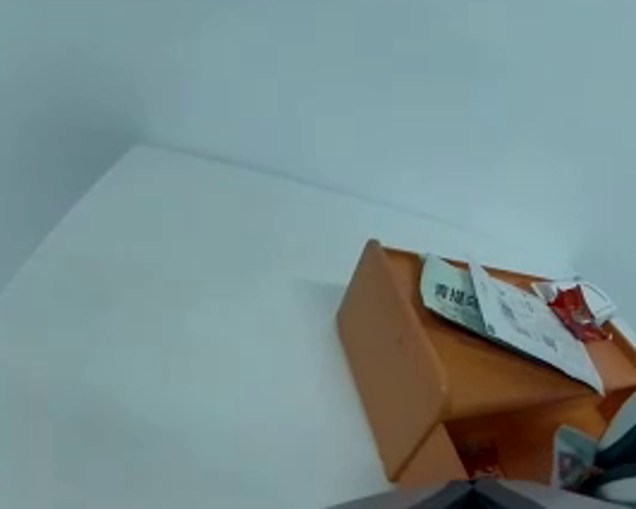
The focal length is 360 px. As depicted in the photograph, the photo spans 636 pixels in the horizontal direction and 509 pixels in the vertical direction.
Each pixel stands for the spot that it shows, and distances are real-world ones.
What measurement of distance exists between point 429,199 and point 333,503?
0.48 meters

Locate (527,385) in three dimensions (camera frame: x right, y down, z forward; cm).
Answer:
(12.0, 7.9, 18.1)

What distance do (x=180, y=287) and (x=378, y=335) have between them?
0.524ft

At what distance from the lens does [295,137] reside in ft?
1.66

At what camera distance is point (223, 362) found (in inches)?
9.63

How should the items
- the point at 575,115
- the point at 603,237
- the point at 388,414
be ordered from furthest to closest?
the point at 603,237
the point at 575,115
the point at 388,414

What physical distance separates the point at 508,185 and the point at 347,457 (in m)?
0.52

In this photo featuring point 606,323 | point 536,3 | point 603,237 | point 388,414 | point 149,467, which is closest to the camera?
point 149,467

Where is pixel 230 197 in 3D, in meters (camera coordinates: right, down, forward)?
(-0.099, -0.064, 0.437)

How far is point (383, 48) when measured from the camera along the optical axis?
448 millimetres

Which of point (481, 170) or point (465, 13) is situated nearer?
point (465, 13)

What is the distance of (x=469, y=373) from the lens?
180 mm

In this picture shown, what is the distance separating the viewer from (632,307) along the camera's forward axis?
737 mm

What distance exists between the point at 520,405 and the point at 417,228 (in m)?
0.38

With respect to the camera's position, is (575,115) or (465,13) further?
(575,115)

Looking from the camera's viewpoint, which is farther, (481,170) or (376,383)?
(481,170)

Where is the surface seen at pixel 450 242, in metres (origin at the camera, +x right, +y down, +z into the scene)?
(0.194, -0.021, 0.522)

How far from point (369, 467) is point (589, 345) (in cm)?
21.1

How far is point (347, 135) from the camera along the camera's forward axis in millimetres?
508

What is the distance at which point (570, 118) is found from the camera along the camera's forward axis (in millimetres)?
484

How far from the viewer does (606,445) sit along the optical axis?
123 millimetres

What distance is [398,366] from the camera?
0.20 m

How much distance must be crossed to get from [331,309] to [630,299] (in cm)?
90.7
